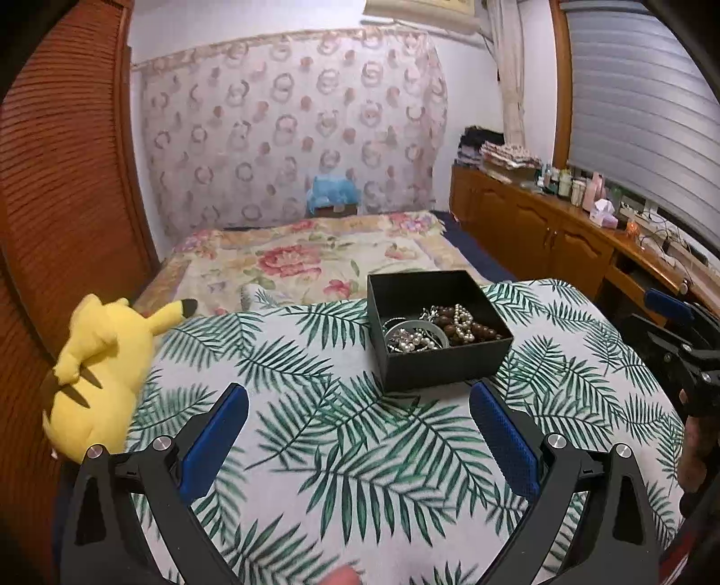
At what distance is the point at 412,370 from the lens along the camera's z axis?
0.240 meters

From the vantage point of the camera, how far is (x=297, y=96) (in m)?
1.491

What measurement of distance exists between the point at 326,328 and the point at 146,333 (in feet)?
1.605

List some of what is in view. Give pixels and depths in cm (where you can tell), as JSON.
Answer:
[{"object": "wooden cabinet", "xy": [557, 237], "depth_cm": 115.2}, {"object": "black open box", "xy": [438, 357], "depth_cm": 23.4}, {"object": "palm-leaf cloth", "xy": [324, 450], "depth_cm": 21.2}, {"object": "floral cover", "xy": [311, 256], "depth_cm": 111.3}, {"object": "yellow plush toy", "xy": [104, 373]}]

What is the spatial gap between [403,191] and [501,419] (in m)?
2.189

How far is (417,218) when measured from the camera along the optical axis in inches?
56.29

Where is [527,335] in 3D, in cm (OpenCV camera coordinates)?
(22.0, 3.8, 31.6)

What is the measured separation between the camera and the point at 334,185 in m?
1.910

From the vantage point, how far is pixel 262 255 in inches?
44.60

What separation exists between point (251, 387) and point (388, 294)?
190 mm

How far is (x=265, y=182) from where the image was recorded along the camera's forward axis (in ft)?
5.936

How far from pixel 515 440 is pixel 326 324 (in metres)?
0.287

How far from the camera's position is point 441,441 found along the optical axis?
0.216 m

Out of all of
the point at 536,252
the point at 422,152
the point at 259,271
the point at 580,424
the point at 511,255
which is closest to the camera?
the point at 580,424

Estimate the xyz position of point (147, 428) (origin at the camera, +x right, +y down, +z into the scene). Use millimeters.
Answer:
(-223, 128, 206)

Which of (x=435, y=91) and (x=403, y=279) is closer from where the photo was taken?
(x=403, y=279)

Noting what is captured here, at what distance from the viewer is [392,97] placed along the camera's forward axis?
1599 millimetres

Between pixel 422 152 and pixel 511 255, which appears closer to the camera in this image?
pixel 511 255
